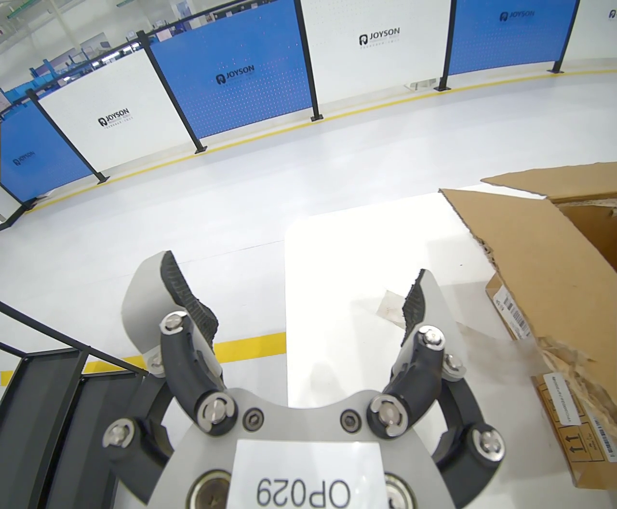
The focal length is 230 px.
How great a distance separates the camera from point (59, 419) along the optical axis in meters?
0.661

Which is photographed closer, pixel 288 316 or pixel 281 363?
pixel 288 316

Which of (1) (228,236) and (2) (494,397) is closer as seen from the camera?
(2) (494,397)

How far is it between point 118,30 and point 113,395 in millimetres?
3375

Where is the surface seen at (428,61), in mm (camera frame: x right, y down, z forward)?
(1284, -1964, 2146)

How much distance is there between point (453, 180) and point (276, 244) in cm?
118.4

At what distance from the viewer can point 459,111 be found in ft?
6.367

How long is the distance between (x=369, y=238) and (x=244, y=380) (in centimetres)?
86.9

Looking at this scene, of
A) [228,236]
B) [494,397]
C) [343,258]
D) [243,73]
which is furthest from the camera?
[243,73]

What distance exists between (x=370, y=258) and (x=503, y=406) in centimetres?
26.0

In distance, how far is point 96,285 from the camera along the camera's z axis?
1551 millimetres

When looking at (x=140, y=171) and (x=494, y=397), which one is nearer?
(x=494, y=397)

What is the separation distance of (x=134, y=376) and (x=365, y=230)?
121.5 centimetres

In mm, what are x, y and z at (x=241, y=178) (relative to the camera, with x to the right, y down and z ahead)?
(-509, -717, 2019)

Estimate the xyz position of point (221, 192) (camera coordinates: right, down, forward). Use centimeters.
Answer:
(-65.5, -57.7, 194.7)

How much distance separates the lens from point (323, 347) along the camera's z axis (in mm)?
327

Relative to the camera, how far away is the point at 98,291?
1506 mm

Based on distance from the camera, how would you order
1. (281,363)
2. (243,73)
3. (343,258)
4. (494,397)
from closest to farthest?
(494,397) < (343,258) < (281,363) < (243,73)

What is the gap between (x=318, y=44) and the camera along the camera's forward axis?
2.038m

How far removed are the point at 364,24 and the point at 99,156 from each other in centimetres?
320.9

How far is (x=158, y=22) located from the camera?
2006mm

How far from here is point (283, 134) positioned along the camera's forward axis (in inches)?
93.86

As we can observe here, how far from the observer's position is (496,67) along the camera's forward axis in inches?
85.29
